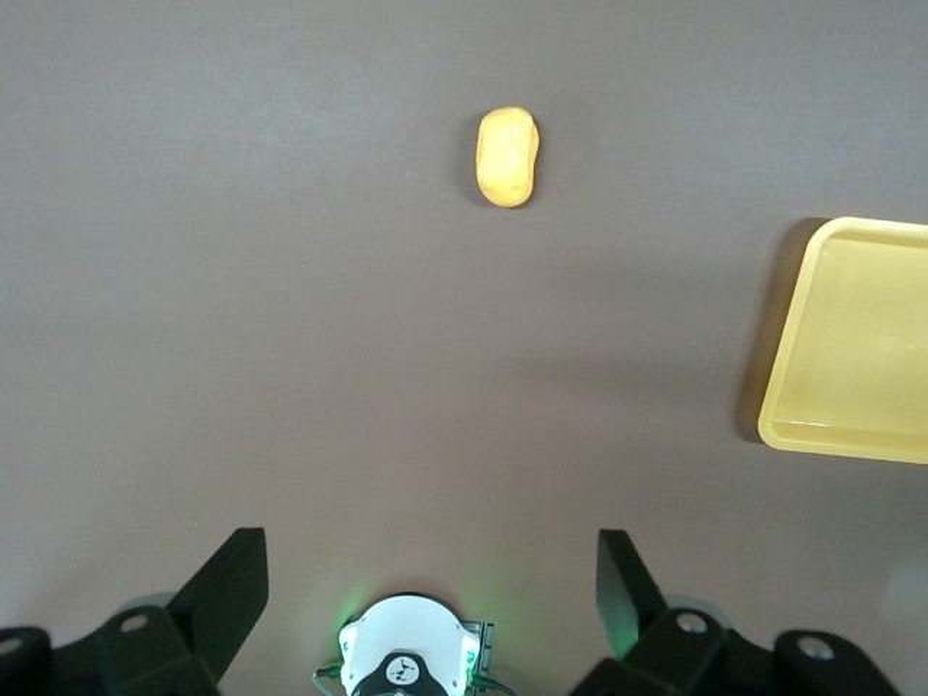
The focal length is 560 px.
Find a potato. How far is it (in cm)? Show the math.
Position in the image: (508, 138)
Edge pixels: (499, 204), (513, 105)
Span in pixels = √((513 - 499)² + (204 - 105)²) = 100 px
True span ≈ 9.1 cm
Depth = focal length · true span / span in pixels = 560 · 9.1 / 100 = 51.0 cm
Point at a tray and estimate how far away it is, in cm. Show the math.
Position in the image: (846, 395)
Edge pixels: (841, 454), (865, 220)
Span in pixels = √((865 - 841)² + (454 - 220)²) = 235 px
True span ≈ 26.4 cm
Depth = focal length · true span / span in pixels = 560 · 26.4 / 235 = 62.9 cm
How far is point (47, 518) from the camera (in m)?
0.72
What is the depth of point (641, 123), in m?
0.56
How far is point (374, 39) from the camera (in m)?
0.55
